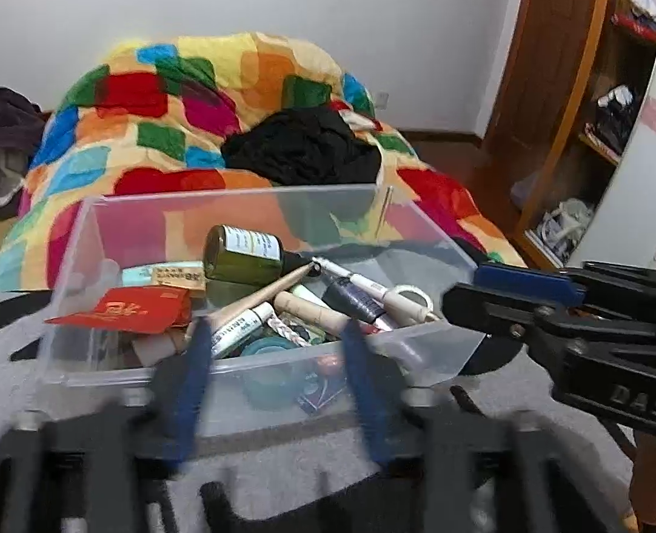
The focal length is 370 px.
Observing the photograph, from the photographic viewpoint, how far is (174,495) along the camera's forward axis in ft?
0.508

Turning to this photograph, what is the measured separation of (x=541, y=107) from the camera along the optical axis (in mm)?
1815

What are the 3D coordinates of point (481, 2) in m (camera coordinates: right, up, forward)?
(0.993, 1.534, 1.692)

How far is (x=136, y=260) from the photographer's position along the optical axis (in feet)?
0.870

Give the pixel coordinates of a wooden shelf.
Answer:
[607,54]

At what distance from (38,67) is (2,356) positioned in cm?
163.8

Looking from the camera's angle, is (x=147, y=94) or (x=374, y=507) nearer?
(x=374, y=507)

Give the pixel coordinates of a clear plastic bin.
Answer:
(79, 254)

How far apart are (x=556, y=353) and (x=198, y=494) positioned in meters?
0.174

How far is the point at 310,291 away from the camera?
10.92 inches

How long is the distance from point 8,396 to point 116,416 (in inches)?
7.03

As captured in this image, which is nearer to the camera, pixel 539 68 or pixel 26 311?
pixel 26 311

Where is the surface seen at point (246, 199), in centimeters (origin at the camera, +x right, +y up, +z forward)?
(-6.1, 5.0, 27.2)

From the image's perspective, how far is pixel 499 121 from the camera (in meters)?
2.169

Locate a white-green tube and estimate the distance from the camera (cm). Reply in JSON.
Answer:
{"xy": [240, 324], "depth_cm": 22.8}

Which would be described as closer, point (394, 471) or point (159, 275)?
point (394, 471)

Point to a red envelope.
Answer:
[125,311]

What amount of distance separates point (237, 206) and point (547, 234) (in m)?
1.551

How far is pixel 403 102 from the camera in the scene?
204.7cm

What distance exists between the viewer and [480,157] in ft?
7.432

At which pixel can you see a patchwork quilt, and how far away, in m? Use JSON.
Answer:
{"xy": [219, 102], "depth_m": 0.746}

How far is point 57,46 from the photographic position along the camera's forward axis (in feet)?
3.468

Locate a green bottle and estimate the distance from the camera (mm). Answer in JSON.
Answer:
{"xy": [243, 254], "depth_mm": 257}
